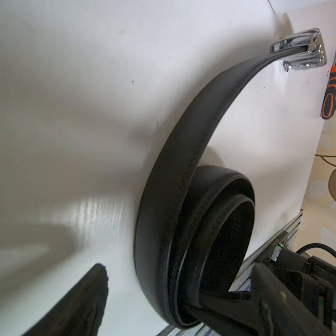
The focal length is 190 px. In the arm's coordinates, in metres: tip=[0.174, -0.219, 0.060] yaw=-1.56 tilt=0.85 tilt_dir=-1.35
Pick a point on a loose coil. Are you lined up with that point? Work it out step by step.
Loose coil: at (191, 221)
Going straight down, the gripper lands at: (127, 231)
Error right in the picture ≈ 0.025 m
Error up in the picture ≈ 0.011 m
Picture right, in the arm's axes = (cos(yaw), sin(yaw)) = (cos(-1.56), sin(-1.56)) = (0.011, -1.000)
Picture up, in the arm's axes = (-sin(yaw), cos(yaw)) = (1.000, 0.011)
Move = error right × picture right + error up × picture up = 0.025 × (0.011, -1.000) + 0.011 × (1.000, 0.011) = (0.011, -0.025) m
Goal = tip + move = (0.174, -0.219) + (0.011, -0.025) = (0.185, -0.244) m
Distance to move = √(0.011² + (-0.025)²) = 0.027 m
Lined up (within 0.02 m)? 0.027 ≥ 0.02, so no
